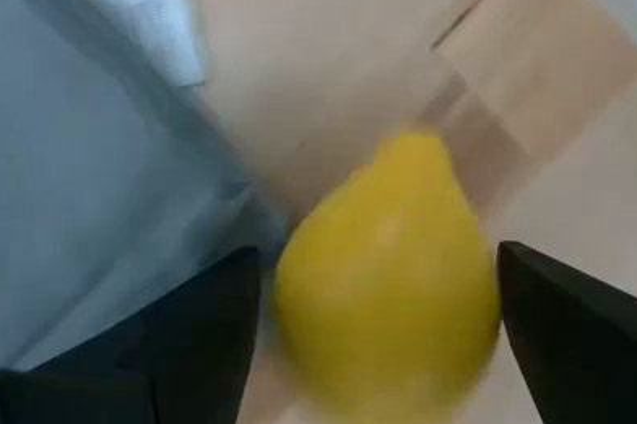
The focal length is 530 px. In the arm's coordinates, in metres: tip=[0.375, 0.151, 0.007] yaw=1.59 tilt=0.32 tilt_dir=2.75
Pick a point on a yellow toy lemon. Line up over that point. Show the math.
Yellow toy lemon: pixel (384, 281)
Going straight down, the gripper lands at: (375, 268)
Gap right in the picture ≈ -0.004 m
Gap up in the picture ≈ 0.003 m
Picture right, in the arm's axes = (cos(yaw), sin(yaw)) = (cos(1.59), sin(1.59)) = (-0.019, 1.000)
Picture up, in the arm's axes = (-sin(yaw), cos(yaw)) = (-1.000, -0.019)
Move = gap right * picture right + gap up * picture up = -0.004 * (-0.019, 1.000) + 0.003 * (-1.000, -0.019) = (-0.003, -0.004) m
Target = tip + move = (0.375, 0.151) + (-0.003, -0.004) = (0.372, 0.147) m
Length of the move = sqrt((-0.003)^2 + (-0.004)^2) = 0.005 m
Lined up already (within 0.02 m)? 0.005 < 0.02, so yes
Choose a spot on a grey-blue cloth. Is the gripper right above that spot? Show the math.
Grey-blue cloth: pixel (26, 189)
Going straight down, the gripper lands at: (375, 268)
Gap right in the picture ≈ -0.069 m
Gap up in the picture ≈ 0.017 m
Picture right, in the arm's axes = (cos(yaw), sin(yaw)) = (cos(1.59), sin(1.59)) = (-0.019, 1.000)
Picture up, in the arm's axes = (-sin(yaw), cos(yaw)) = (-1.000, -0.019)
Move = gap right * picture right + gap up * picture up = -0.069 * (-0.019, 1.000) + 0.017 * (-1.000, -0.019) = (-0.016, -0.069) m
Target = tip + move = (0.375, 0.151) + (-0.016, -0.069) = (0.359, 0.082) m
Length of the move = sqrt((-0.016)^2 + (-0.069)^2) = 0.071 m
Lined up (within 0.02 m)? 0.071 >= 0.02, so no
